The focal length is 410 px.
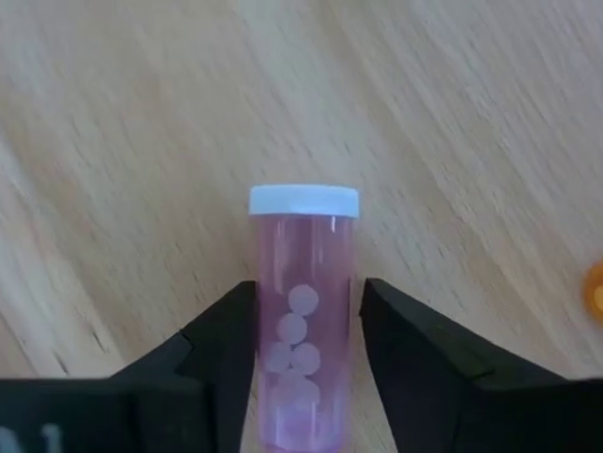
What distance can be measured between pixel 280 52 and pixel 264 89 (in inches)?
0.45

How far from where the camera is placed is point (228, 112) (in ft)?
0.353

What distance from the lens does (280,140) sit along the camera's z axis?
0.109m

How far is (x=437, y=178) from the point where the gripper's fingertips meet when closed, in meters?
0.046

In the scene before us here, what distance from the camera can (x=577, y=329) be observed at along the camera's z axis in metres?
0.115

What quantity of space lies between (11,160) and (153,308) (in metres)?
0.055

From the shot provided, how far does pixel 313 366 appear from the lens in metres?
0.096

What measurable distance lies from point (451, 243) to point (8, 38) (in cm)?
13.2

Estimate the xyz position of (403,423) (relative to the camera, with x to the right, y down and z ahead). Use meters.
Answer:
(0.020, 0.038, 0.080)

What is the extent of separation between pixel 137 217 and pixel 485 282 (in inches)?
3.74

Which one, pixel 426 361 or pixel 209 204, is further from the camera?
pixel 209 204

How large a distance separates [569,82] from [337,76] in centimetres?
6.4

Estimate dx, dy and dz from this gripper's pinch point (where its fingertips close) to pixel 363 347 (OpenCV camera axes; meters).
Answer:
(0.014, 0.014, 0.001)

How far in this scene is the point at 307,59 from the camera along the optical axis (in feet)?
0.361

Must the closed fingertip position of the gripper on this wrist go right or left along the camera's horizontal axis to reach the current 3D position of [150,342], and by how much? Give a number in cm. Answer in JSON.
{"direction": "left", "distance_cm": 4.3}

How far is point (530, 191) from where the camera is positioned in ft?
0.375

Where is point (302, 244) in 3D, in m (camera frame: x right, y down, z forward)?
(0.000, 0.004, 0.097)

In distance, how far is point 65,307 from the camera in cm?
10.2

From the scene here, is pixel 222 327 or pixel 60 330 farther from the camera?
pixel 60 330

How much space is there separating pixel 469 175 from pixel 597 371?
63mm

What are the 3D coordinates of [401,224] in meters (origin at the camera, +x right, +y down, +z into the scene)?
(0.026, -0.001, 0.111)

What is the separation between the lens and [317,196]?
9.6cm

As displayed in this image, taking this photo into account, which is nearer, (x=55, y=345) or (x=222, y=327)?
(x=222, y=327)

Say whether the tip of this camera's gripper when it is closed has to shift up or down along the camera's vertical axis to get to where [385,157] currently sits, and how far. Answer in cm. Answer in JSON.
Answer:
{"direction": "up", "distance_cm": 3.7}

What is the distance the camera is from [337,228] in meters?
0.099
